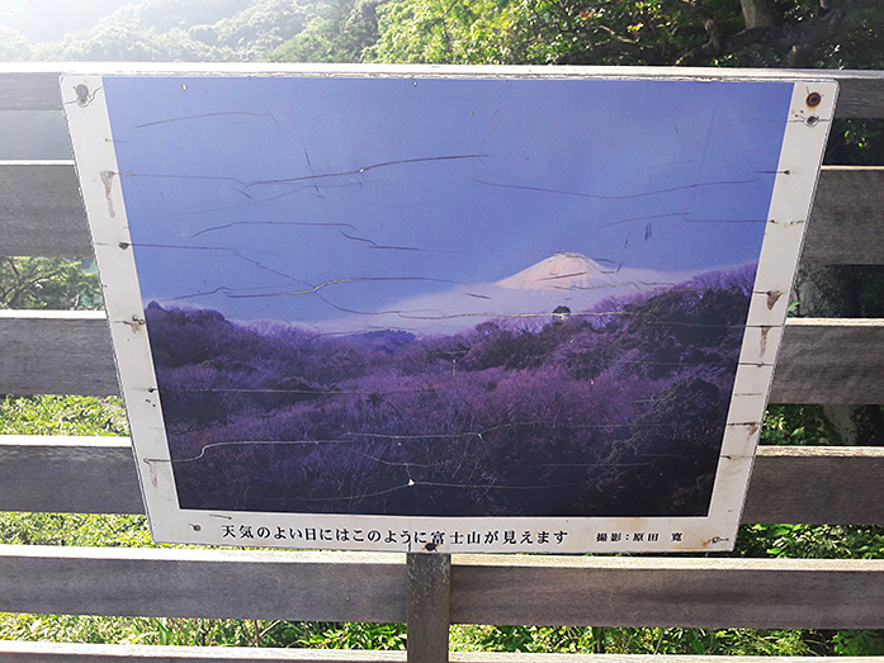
Relative to the camera, point x=600, y=104 sits at a depth of 95.6 cm.
From where the picture was taken, the white frame of sign is about 116.5 cm away.
The camera's distance to the photograph of mt. fuji comes out to 103.7 cm.
